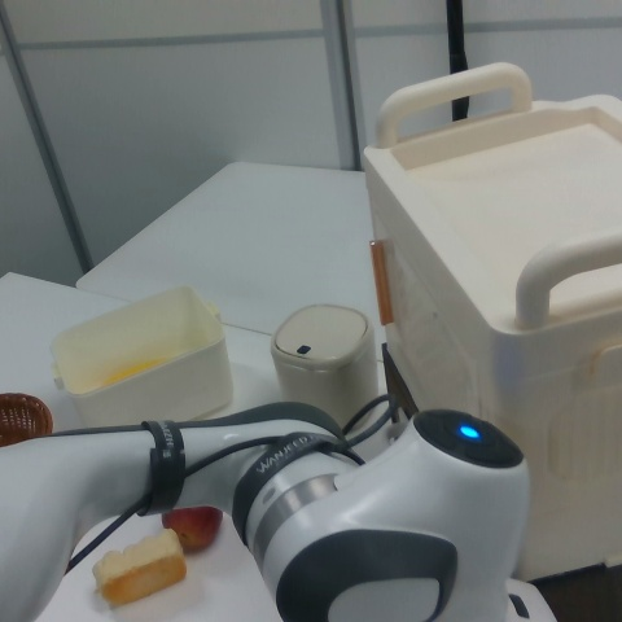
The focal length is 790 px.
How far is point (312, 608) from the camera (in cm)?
46.6
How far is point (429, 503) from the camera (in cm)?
47.4
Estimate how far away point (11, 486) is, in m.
0.423
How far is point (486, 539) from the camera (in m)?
0.483
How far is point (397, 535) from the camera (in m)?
0.468
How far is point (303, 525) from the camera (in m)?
0.475
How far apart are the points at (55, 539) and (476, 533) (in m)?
0.253
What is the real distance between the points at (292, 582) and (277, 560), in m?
0.016
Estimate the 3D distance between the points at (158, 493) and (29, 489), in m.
0.135
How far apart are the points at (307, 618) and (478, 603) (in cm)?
12.2
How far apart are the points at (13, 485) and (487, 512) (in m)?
0.281
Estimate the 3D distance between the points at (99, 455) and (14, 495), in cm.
9.1
